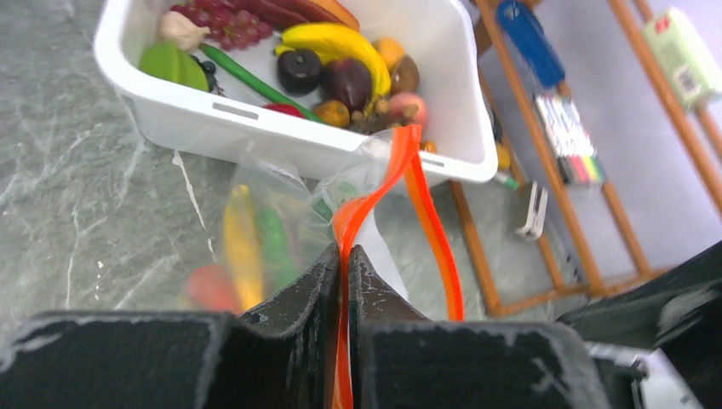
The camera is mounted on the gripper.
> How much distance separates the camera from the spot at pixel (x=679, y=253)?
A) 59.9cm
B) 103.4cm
A)
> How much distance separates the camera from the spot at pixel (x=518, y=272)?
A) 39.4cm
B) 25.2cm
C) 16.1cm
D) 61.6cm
D)
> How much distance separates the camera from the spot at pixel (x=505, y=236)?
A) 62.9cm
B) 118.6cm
A)
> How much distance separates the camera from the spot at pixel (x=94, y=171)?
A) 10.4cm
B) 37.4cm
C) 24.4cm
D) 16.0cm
B)
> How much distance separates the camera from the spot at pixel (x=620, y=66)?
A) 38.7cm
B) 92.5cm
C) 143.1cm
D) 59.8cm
D)
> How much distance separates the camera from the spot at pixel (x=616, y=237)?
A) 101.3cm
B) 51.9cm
B)
